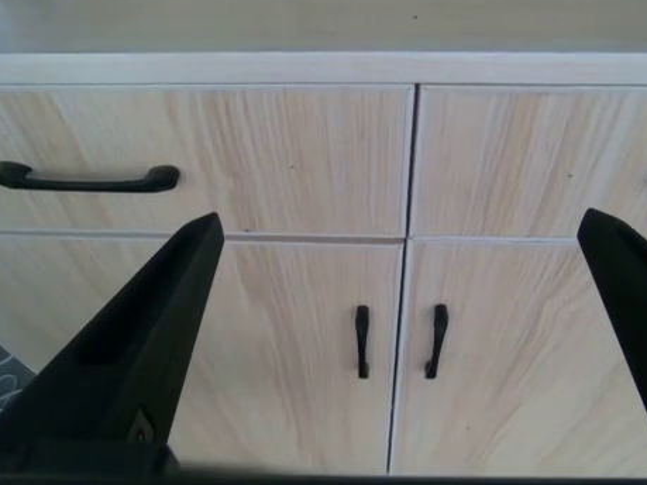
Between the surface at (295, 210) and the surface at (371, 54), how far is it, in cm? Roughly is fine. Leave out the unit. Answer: 12
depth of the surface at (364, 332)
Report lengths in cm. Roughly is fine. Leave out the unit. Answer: 45
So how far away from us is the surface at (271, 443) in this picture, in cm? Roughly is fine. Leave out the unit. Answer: 77
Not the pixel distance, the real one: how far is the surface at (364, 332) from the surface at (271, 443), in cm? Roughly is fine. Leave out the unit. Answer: 42
